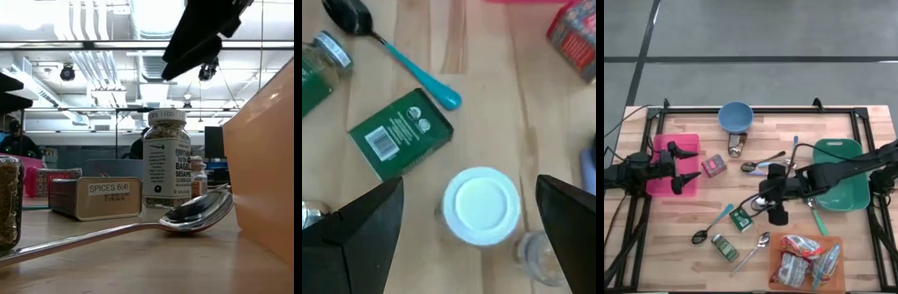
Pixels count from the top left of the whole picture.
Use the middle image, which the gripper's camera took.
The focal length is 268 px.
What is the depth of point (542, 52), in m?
0.314
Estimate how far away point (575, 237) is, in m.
0.087
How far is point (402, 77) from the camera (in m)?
0.294
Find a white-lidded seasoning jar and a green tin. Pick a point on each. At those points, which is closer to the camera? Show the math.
White-lidded seasoning jar: pixel (482, 203), depth ≈ 15.3 cm
Green tin: pixel (402, 133), depth ≈ 24.3 cm
Comparison: 15.3 < 24.3
Closer to the camera: white-lidded seasoning jar
